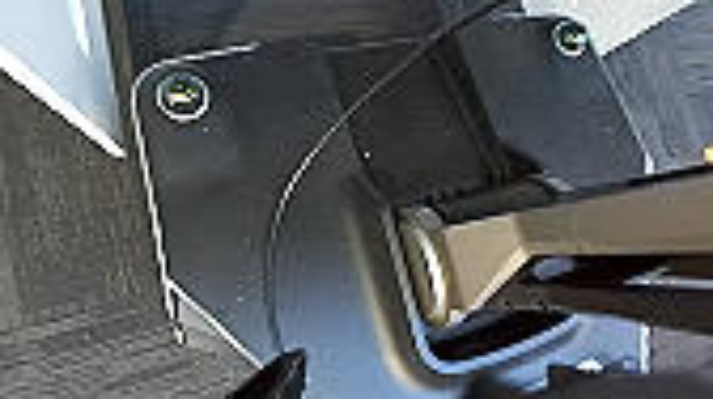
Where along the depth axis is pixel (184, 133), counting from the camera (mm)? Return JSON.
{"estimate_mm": 403}
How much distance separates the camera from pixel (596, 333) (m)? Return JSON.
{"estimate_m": 0.452}
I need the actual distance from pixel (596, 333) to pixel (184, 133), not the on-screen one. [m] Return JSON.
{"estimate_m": 0.524}
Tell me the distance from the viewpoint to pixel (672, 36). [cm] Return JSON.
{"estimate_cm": 101.8}
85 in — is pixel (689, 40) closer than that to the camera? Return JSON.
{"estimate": true}
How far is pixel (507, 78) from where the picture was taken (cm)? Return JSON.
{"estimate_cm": 52.5}
